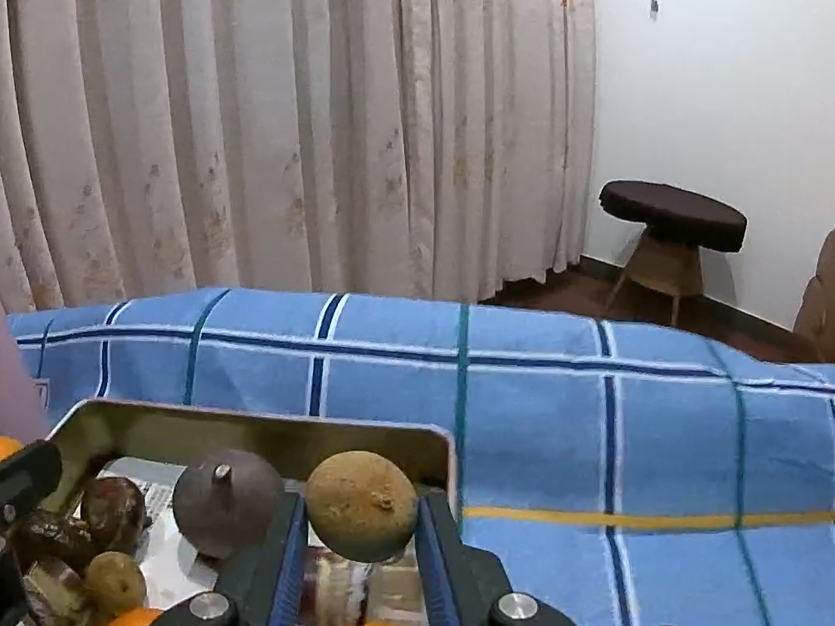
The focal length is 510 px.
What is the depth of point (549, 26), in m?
1.514
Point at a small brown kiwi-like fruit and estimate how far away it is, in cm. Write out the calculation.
Pixel: (358, 496)
Endpoints: (361, 451), (361, 561)
Apparent span = 561 - 451 = 110 px
Actual span ≈ 2.5 cm
Distance = focal length · actual span / apparent span = 510 · 2.5 / 110 = 11.6 cm
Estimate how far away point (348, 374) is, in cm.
27.3
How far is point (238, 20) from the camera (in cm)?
86.0
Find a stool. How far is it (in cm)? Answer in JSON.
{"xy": [681, 218], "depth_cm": 146.2}
